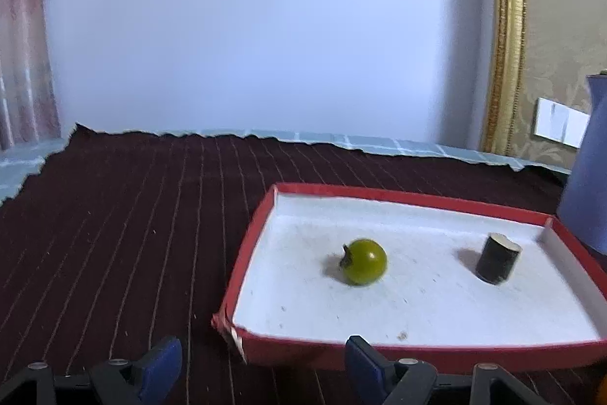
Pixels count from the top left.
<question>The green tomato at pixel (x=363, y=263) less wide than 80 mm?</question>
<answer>yep</answer>
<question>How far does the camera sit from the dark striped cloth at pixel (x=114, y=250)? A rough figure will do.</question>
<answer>31 cm</answer>
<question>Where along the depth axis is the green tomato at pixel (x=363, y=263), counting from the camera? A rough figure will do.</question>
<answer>25 cm</answer>
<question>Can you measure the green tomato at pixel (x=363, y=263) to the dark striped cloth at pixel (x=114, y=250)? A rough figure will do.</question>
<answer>21 cm</answer>
